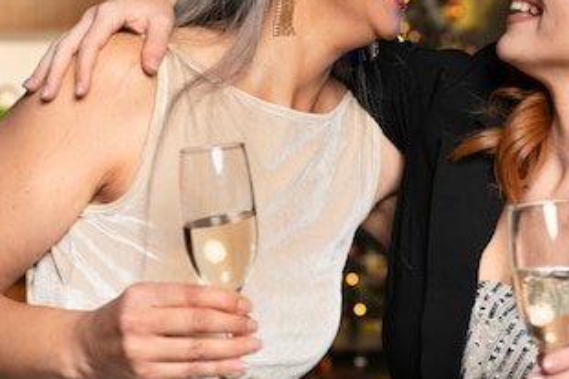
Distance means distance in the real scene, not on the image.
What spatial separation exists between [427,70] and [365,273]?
4.40 metres

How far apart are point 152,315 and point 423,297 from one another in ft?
2.28

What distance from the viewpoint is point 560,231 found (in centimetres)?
132

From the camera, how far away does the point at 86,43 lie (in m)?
1.79

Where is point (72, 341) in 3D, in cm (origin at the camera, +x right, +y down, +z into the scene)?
(-21, 15, 149)

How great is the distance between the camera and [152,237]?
5.84ft

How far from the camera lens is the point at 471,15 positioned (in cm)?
923

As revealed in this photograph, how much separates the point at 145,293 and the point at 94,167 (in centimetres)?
43

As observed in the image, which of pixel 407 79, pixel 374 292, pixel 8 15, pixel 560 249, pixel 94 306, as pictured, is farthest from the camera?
pixel 8 15

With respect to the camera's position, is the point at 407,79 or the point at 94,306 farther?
the point at 407,79

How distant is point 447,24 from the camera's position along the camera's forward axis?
22.3ft

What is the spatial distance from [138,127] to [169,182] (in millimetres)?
77

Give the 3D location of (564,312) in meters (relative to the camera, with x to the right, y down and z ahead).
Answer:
(0.25, 0.11, 1.31)

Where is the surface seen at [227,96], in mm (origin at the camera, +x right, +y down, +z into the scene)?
(-74, -122, 1906)

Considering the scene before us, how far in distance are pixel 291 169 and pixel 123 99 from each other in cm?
29

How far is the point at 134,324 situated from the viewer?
133cm

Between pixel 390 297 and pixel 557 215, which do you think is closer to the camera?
pixel 557 215

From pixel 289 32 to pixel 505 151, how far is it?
0.34 metres

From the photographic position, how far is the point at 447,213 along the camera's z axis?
1.97 metres

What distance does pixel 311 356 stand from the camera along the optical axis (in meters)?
1.94

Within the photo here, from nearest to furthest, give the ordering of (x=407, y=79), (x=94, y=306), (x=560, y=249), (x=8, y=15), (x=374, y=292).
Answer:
(x=560, y=249) < (x=94, y=306) < (x=407, y=79) < (x=374, y=292) < (x=8, y=15)

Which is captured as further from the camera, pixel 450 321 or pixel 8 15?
pixel 8 15

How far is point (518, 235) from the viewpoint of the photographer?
1.34 m
